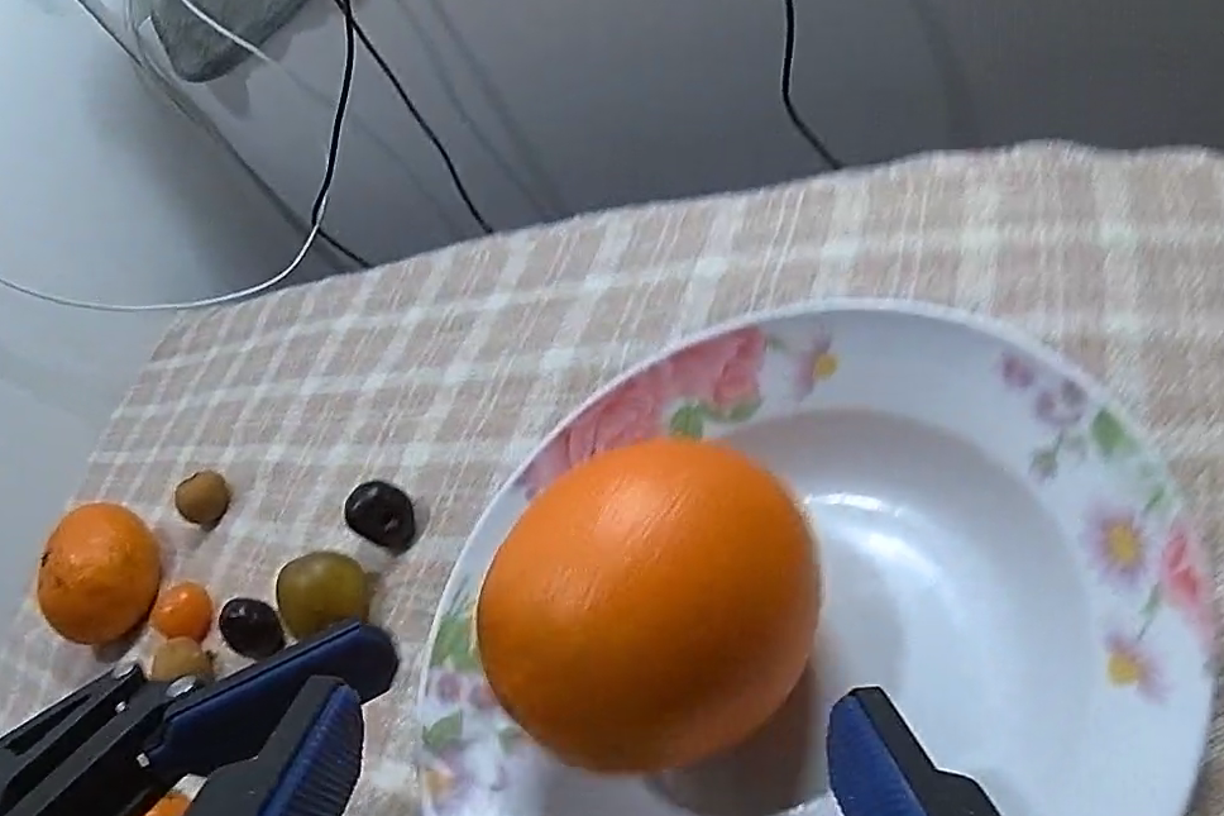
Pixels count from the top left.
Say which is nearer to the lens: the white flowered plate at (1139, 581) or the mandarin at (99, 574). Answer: The white flowered plate
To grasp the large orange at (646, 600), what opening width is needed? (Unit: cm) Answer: Approx. 6.2 centimetres
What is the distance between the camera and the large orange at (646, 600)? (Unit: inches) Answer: Approx. 5.1 inches
